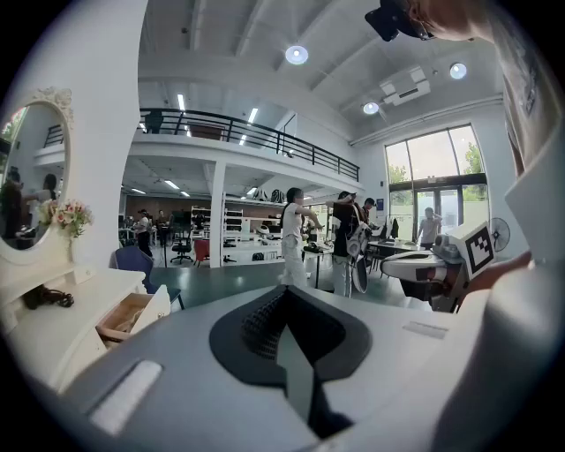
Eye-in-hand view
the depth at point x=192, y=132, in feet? 7.7 ft
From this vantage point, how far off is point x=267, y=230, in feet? 10.7 ft
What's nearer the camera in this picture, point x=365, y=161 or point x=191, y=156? Point x=191, y=156
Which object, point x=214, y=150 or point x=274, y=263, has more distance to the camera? Point x=274, y=263
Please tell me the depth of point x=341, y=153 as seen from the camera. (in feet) 14.8 ft
